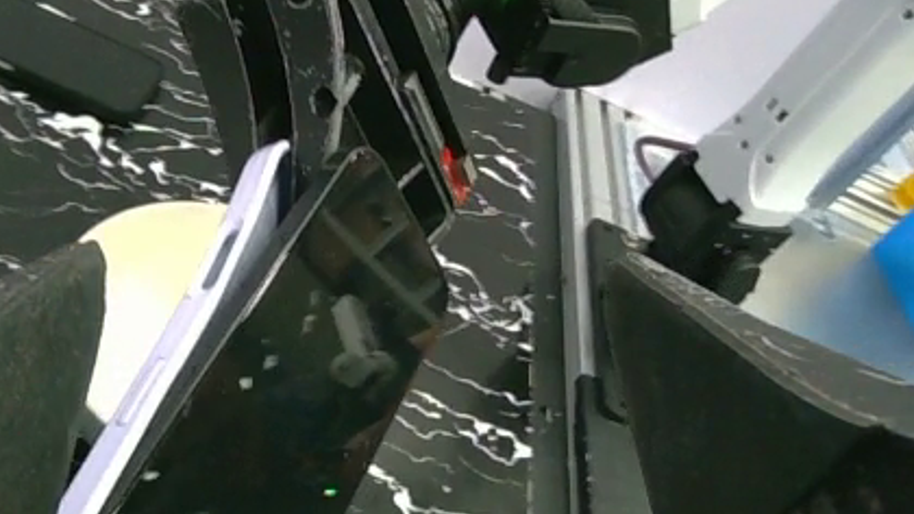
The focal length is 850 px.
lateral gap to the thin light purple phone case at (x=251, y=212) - 3.0cm to the left
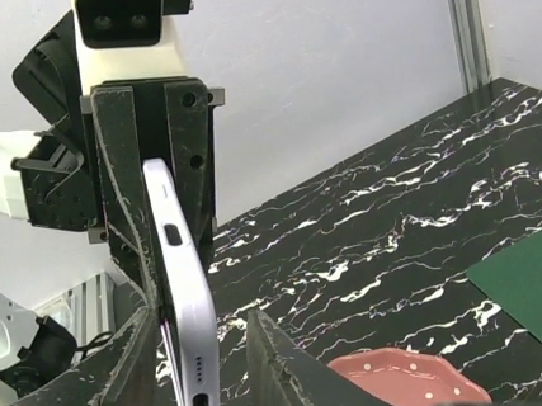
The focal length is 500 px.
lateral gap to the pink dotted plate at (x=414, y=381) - 19.9cm to the right
